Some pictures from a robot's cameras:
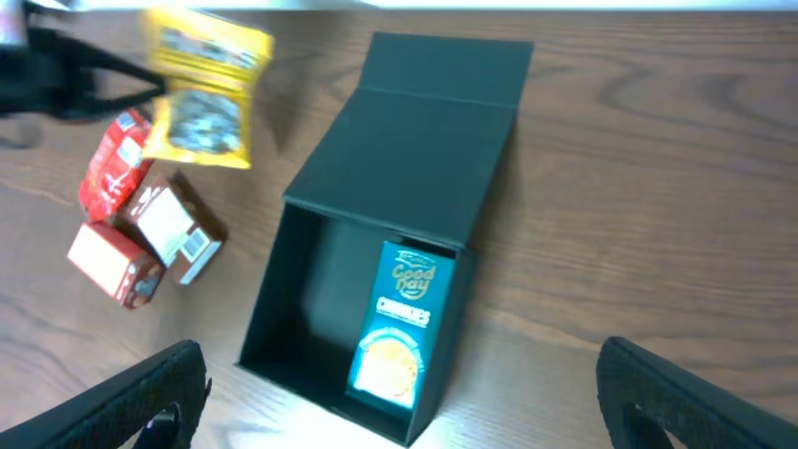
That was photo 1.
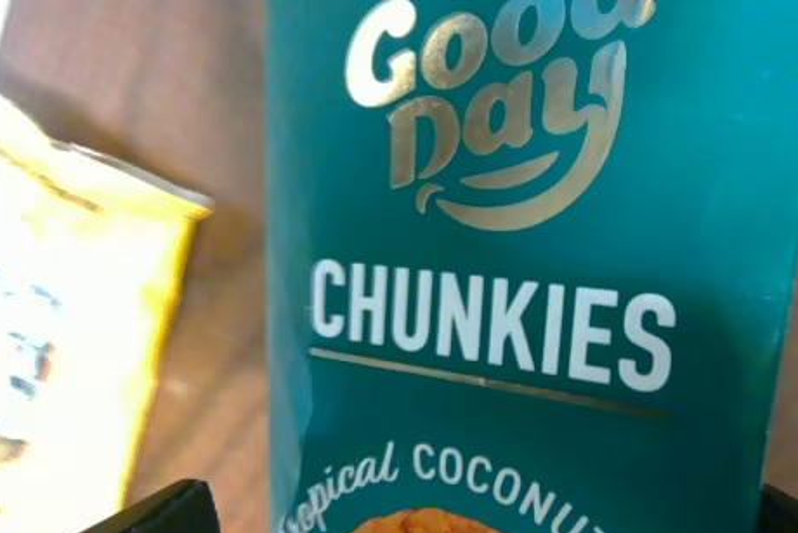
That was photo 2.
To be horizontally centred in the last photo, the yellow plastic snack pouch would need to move right.
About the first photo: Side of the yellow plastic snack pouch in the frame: left.
